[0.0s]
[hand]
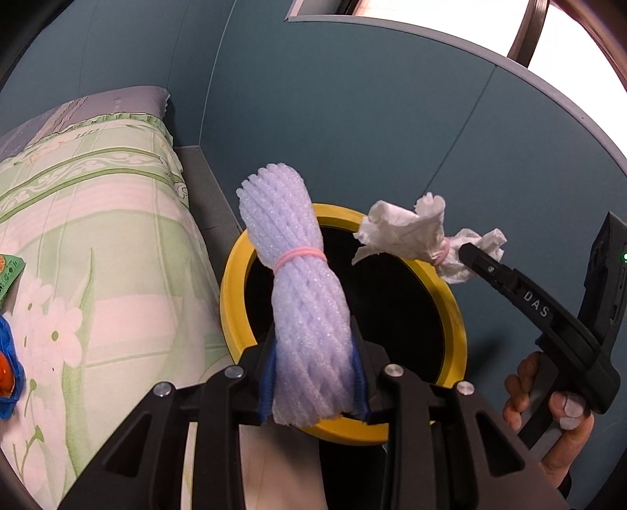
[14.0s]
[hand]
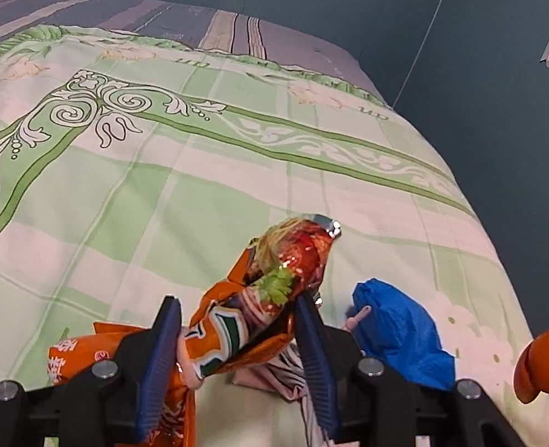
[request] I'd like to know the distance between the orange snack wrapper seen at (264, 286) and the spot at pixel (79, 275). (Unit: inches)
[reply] 7.0 in
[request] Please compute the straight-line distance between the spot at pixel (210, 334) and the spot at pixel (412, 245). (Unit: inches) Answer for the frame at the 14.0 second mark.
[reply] 12.2 in
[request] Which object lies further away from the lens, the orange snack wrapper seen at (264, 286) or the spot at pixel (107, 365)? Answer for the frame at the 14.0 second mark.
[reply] the orange snack wrapper seen at (264, 286)
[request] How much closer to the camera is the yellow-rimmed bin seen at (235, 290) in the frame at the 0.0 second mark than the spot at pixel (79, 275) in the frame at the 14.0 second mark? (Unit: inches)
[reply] 1.6 in
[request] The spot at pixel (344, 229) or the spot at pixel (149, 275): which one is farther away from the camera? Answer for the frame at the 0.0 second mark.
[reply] the spot at pixel (344, 229)
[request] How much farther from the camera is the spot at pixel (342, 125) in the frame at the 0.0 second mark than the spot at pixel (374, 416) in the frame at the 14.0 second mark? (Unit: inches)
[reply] 15.2 in
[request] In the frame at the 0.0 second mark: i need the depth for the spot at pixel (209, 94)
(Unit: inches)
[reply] 43.6 in
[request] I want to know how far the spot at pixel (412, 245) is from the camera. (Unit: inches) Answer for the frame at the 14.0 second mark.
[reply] 14.2 in
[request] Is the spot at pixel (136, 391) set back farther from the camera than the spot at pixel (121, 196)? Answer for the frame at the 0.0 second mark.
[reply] no
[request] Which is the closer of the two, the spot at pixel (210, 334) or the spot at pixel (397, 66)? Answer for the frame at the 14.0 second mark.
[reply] the spot at pixel (210, 334)
